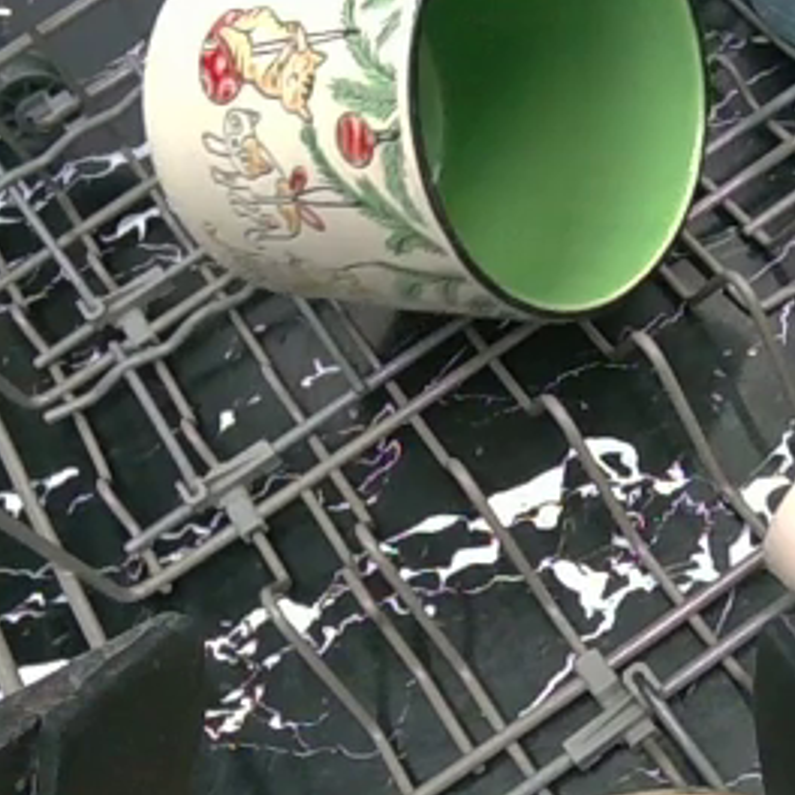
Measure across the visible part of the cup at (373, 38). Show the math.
Real span ~ 13.4 cm
Endpoints: (154, 27), (704, 56)
Span in pixels = sqrt((704 - 154)**2 + (56 - 27)**2) = 551 px
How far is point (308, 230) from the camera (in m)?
0.28
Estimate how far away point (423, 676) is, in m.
0.32
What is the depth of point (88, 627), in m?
0.31
